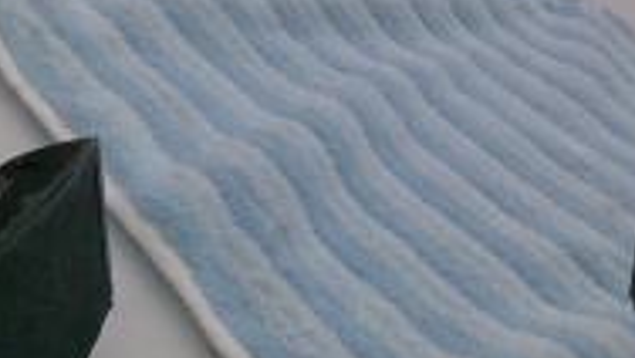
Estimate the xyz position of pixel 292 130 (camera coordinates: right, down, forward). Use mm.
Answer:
(-8, -16, 232)

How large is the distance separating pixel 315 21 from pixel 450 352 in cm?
15.1

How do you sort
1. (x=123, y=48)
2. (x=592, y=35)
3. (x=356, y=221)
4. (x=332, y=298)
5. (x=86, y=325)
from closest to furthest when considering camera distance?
(x=86, y=325) < (x=332, y=298) < (x=356, y=221) < (x=123, y=48) < (x=592, y=35)

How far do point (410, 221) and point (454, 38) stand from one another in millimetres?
117

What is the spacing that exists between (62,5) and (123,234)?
11.1 cm

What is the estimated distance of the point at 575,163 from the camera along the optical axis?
9.89 inches

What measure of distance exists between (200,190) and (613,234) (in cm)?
12.5

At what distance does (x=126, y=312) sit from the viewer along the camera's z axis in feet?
0.554

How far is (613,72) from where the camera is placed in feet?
1.005

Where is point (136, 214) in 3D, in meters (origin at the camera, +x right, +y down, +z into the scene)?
(-0.047, 0.009, 0.191)

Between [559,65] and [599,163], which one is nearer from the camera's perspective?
[599,163]

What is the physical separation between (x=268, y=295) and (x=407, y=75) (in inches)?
4.73

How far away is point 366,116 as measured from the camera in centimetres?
24.6

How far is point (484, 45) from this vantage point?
0.303m

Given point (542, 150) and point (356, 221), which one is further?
point (542, 150)

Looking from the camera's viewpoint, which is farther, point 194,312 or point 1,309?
point 194,312

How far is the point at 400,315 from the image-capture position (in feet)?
0.612

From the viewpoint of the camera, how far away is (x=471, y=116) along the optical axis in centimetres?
26.0

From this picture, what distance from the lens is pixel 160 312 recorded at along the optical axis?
0.171 metres

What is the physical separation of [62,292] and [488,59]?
238 millimetres

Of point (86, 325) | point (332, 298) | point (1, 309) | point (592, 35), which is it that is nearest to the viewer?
point (1, 309)

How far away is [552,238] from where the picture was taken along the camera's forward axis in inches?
8.65

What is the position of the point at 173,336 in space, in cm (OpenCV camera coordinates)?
(-3.3, 3.6, 16.7)
